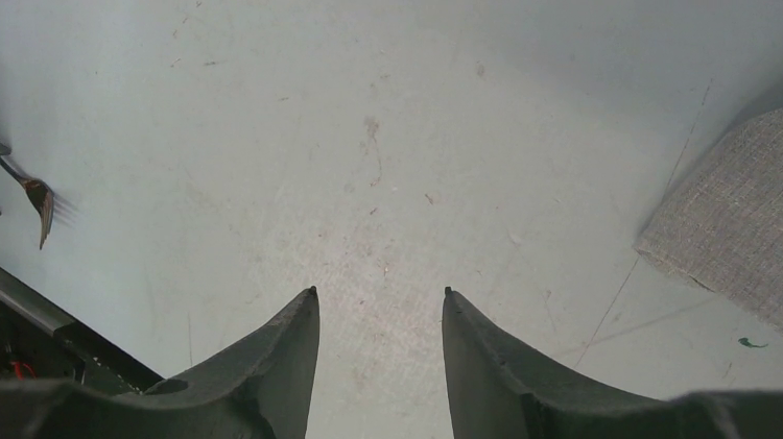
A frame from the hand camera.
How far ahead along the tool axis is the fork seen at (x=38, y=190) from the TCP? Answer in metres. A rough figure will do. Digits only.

0.20

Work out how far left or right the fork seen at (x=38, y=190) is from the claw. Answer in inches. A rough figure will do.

left 12

